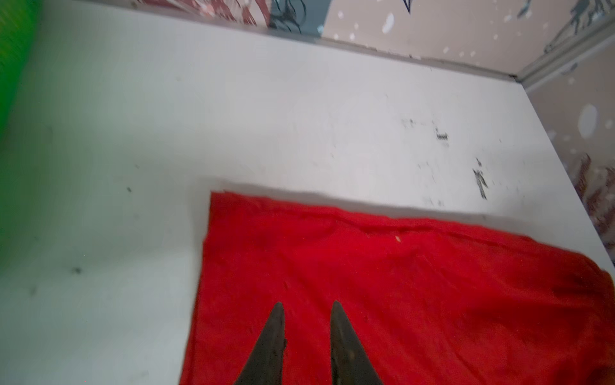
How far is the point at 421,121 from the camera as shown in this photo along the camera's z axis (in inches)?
13.70

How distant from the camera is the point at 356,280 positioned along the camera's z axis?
0.229m

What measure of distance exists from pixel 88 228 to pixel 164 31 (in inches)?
8.36

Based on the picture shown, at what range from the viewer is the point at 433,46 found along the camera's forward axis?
42.6 cm

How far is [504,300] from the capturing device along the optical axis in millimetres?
270

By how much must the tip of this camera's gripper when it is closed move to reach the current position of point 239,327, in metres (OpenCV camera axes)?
(-0.055, 0.058, 0.086)

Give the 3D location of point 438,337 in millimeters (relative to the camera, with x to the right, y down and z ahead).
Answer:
(144, 152, 234)

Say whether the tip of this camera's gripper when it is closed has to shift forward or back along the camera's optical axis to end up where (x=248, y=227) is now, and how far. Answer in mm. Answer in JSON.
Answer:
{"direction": "forward", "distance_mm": 106}

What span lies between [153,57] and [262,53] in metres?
0.124

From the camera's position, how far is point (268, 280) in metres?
0.200

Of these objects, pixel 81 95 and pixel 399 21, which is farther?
pixel 399 21

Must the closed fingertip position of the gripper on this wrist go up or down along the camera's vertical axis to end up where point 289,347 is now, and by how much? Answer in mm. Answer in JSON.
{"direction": "down", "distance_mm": 80}

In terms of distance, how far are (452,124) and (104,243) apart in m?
0.481

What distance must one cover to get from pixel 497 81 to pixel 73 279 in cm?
73.6

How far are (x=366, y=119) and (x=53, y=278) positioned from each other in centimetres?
34.6

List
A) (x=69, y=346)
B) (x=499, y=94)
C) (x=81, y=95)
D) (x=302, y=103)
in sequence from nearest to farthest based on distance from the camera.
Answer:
(x=69, y=346), (x=81, y=95), (x=302, y=103), (x=499, y=94)

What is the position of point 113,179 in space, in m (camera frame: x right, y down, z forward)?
(-0.168, -0.007, 0.187)

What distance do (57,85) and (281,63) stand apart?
0.739 ft

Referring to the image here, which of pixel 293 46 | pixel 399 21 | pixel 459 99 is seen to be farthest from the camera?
pixel 459 99

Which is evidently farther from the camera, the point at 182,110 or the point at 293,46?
the point at 293,46

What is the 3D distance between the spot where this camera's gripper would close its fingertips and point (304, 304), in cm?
12.2

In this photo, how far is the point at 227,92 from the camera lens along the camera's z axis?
0.250m

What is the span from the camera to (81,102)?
0.197 m

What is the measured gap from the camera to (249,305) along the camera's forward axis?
18.8 cm

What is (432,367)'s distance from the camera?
0.220 m

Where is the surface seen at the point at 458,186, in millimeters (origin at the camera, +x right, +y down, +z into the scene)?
(232, -2, 330)

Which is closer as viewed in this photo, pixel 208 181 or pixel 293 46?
pixel 208 181
